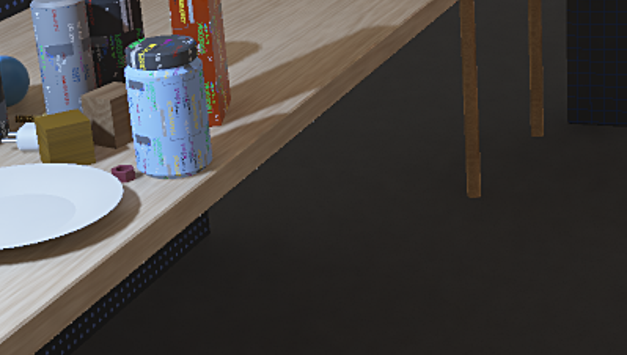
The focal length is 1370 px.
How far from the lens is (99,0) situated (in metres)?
1.35

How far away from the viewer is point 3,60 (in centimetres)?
142.2

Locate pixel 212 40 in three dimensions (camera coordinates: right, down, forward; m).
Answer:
(-0.095, -0.131, 1.299)

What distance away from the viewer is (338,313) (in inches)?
93.73

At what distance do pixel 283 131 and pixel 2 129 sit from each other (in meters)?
0.28

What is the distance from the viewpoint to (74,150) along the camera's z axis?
4.068 ft

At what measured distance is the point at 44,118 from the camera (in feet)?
4.11

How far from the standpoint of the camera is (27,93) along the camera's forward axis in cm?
148.8

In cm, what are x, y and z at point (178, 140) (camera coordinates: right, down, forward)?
(-11.7, -3.2, 118.1)

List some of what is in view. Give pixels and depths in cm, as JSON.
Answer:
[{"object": "block", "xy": [65, 139], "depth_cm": 123.3}]

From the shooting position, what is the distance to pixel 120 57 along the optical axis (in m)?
1.38

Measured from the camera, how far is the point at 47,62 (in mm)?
1312
